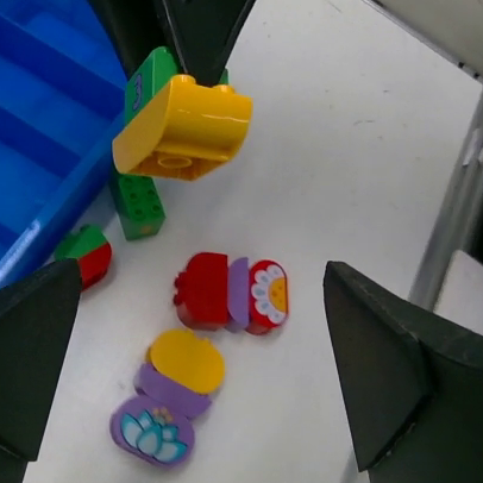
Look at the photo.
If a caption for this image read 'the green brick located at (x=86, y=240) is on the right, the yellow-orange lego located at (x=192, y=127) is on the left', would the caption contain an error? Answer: yes
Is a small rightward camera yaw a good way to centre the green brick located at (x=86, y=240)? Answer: no
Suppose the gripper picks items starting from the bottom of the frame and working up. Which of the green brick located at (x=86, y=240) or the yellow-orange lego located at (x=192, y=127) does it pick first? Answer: the green brick
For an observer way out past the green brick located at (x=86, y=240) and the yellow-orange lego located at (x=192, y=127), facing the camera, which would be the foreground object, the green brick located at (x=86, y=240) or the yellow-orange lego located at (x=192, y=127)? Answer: the green brick
